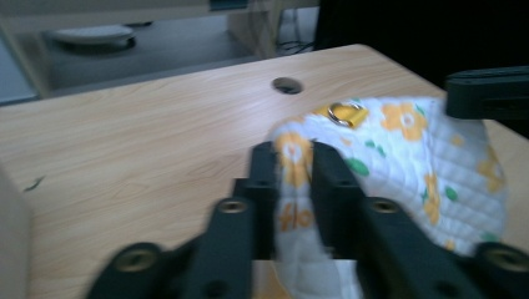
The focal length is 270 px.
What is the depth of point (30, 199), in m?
0.24
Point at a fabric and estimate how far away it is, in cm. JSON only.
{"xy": [419, 157], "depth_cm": 15.1}
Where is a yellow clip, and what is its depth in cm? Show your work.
Pixel: (346, 113)
Edges: (320, 108), (364, 118)
Size in pixels = √((364 - 320)² + (118 - 108)²) = 45 px
Physical size ≈ 2.7 cm
Depth = focal length × physical size / size in pixels = 270 × 2.7 / 45 = 16.2 cm
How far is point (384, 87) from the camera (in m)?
0.45
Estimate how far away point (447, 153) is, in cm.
16.2
